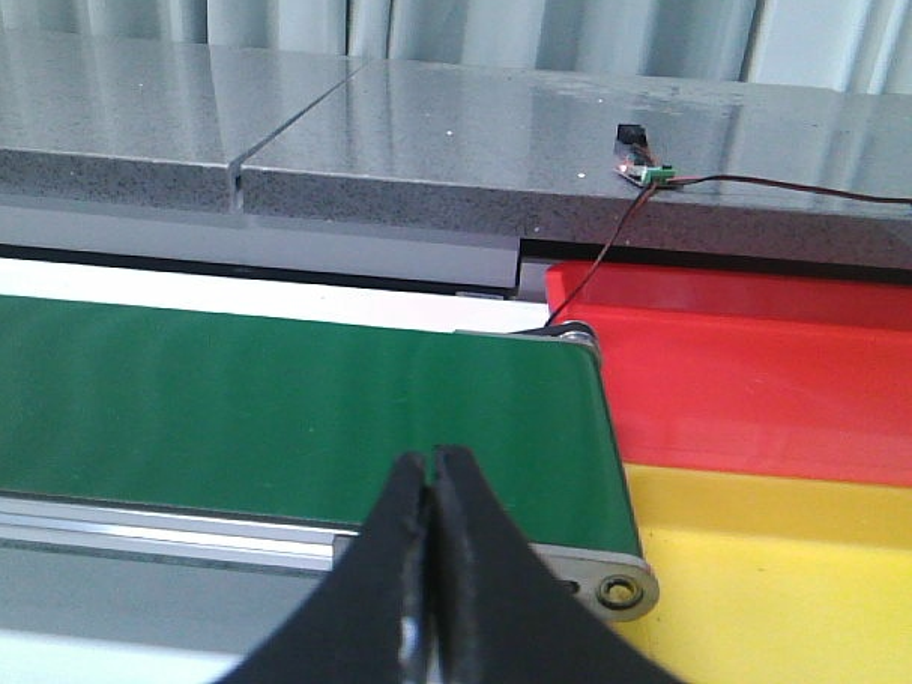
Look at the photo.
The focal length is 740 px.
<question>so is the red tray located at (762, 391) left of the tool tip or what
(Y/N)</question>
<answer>N</answer>
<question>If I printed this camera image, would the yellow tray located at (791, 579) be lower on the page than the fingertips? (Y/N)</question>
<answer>Y</answer>
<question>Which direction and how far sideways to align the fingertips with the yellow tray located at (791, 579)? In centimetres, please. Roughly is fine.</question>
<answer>16 centimetres right</answer>
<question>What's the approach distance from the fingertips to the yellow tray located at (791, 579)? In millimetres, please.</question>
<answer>180 millimetres</answer>
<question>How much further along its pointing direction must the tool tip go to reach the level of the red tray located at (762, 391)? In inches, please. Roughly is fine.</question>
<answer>14 inches</answer>
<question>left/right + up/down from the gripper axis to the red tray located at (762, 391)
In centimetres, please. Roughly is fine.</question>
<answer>22 centimetres right, 15 centimetres down</answer>
